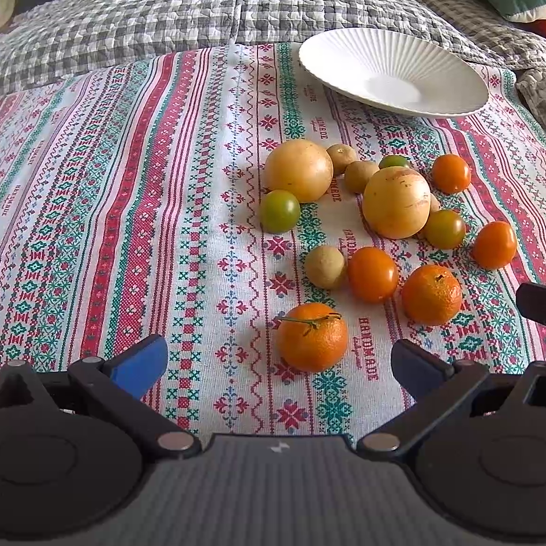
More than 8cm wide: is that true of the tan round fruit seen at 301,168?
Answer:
no
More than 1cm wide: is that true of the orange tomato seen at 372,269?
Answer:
yes
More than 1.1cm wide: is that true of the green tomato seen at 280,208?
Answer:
yes
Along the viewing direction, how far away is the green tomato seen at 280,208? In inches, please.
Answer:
8.9in.
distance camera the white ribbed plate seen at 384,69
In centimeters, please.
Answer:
Maybe 36.3cm.
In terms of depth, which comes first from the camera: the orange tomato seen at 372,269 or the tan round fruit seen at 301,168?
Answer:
The orange tomato is closer.
